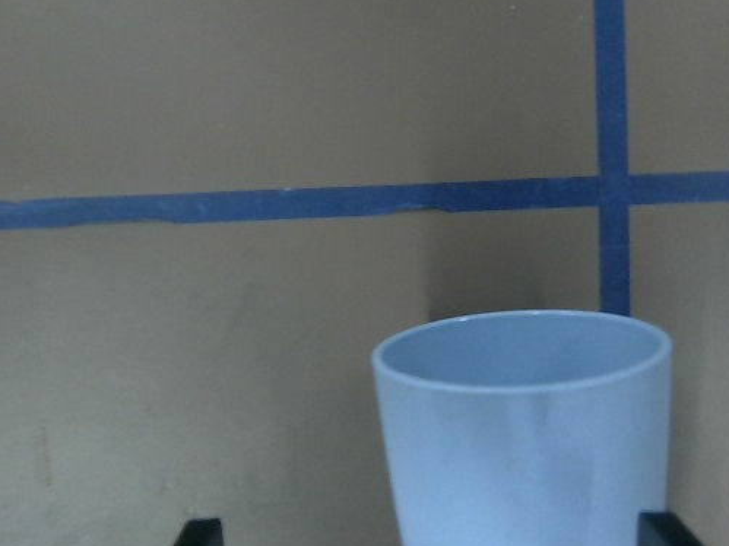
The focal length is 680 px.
- distance from camera to the surface at [284, 22] (cm): 22.3
- line length the surface at [41, 324] to the surface at [176, 535] (cm): 8.4
- depth at the surface at [178, 323] (cm): 22.7
- the surface at [292, 365] distance from lens (cm): 22.7
- the surface at [136, 205] distance from viewpoint (cm): 22.6
- the surface at [176, 535] range from camera (cm): 23.0
- range to the surface at [41, 324] (cm): 22.8
- measured depth of the surface at [272, 358] (cm): 22.7
